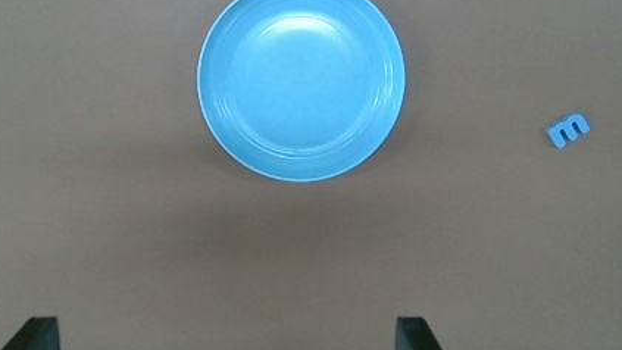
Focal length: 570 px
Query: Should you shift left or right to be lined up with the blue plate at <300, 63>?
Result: right
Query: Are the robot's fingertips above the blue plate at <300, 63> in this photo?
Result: no
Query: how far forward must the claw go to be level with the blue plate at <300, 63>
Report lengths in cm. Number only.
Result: 40.1
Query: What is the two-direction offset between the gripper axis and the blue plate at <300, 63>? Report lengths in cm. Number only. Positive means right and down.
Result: 4.5, -7.6
